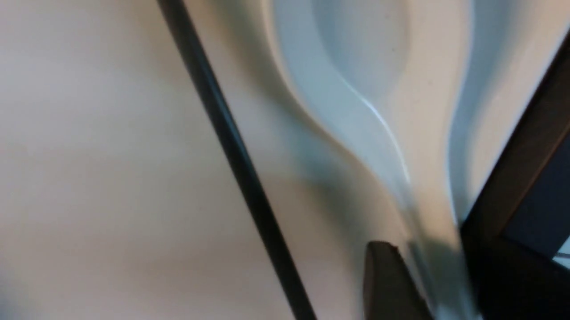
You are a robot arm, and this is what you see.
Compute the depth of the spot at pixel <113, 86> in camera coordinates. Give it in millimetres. 99 millimetres.
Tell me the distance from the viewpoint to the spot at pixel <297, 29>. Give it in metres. 0.098 metres.
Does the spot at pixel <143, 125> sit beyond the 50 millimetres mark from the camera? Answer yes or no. Yes.
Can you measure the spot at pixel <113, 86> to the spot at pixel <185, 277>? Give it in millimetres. 64 millimetres.
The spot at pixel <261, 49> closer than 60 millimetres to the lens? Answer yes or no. No.
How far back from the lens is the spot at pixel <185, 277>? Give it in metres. 0.131 metres.
